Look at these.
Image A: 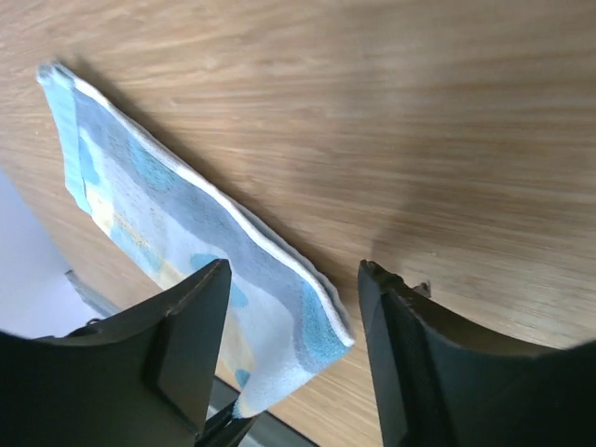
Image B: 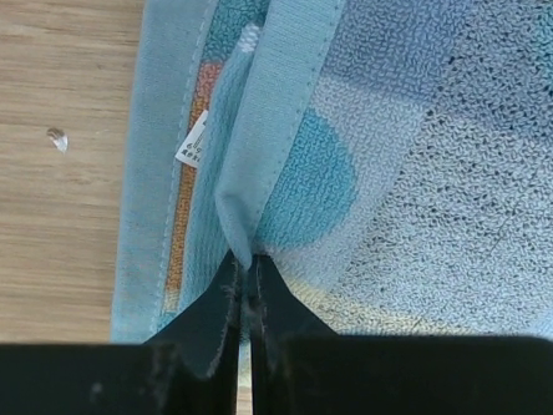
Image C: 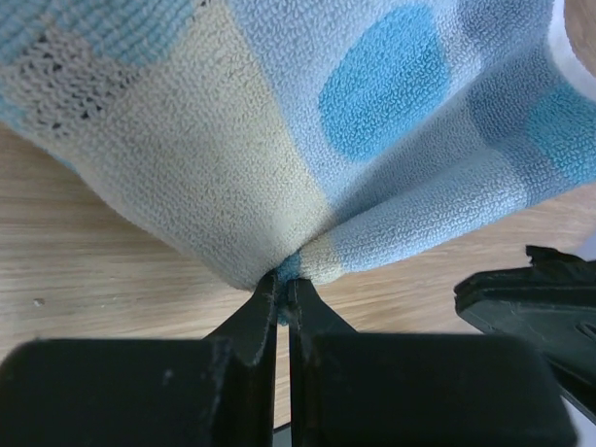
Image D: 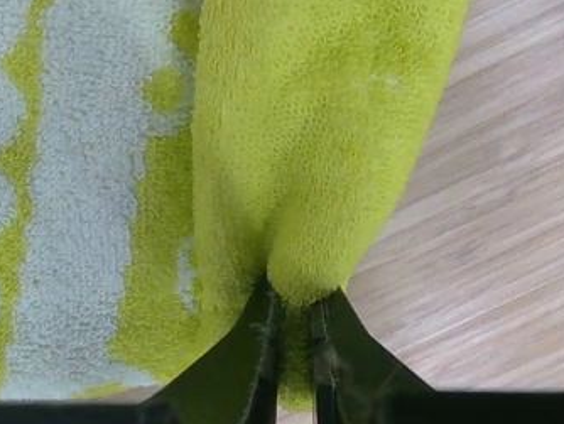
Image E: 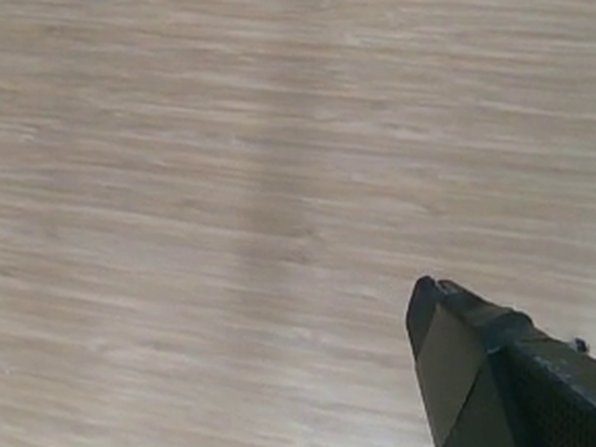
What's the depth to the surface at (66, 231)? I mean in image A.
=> approx. 51.1 cm
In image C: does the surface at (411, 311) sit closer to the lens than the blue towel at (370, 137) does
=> no
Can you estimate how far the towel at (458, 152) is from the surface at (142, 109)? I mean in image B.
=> approx. 8.3 cm
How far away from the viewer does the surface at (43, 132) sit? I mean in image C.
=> approx. 6.2 cm
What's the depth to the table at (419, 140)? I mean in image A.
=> approx. 11.4 cm
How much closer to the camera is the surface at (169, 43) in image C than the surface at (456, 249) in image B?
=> 7.3 cm
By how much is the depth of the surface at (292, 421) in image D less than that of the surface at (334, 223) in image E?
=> 18.9 cm
